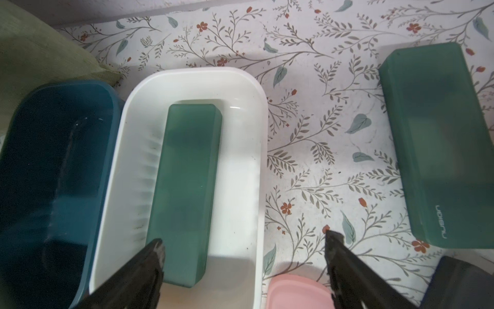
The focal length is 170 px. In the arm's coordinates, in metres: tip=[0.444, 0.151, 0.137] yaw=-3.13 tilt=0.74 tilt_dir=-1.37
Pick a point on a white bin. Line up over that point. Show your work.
White bin: at (229, 286)
Going straight down, the gripper lands at: (257, 232)
Gap right in the image ≈ -0.042 m
Gap up in the image ≈ -0.067 m
Image right, in the arm's axes = (cos(yaw), sin(yaw)) = (cos(-3.13), sin(-3.13)) = (-1.000, -0.012)
Image up, in the arm's axes = (-sin(yaw), cos(yaw)) = (0.012, -1.000)
Move = gap right * image right + gap up * image up = -0.042 * (-1.000, -0.012) + (-0.067) * (0.012, -1.000) = (0.041, 0.068) m
New position = tip + move = (0.444, 0.151) + (0.041, 0.068) = (0.485, 0.219) m
Distance to move = sqrt(0.041^2 + 0.068^2) = 0.079 m
Lined up before moving (within 0.02 m)? 0.079 >= 0.02, so no
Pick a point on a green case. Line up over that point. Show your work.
Green case: at (445, 149)
Going straight down, the gripper lands at: (257, 232)
Gap right in the image ≈ 0.191 m
Gap up in the image ≈ 0.073 m
Image right, in the arm's axes = (cos(yaw), sin(yaw)) = (cos(-3.13), sin(-3.13)) = (-1.000, -0.012)
Image up, in the arm's axes = (-sin(yaw), cos(yaw)) = (0.012, -1.000)
Move = gap right * image right + gap up * image up = 0.191 * (-1.000, -0.012) + 0.073 * (0.012, -1.000) = (-0.190, -0.075) m
New position = tip + move = (0.444, 0.151) + (-0.190, -0.075) = (0.254, 0.076) m
Distance to move = sqrt((-0.190)^2 + (-0.075)^2) = 0.204 m
Lined up before moving (within 0.02 m)? 0.204 >= 0.02, so no
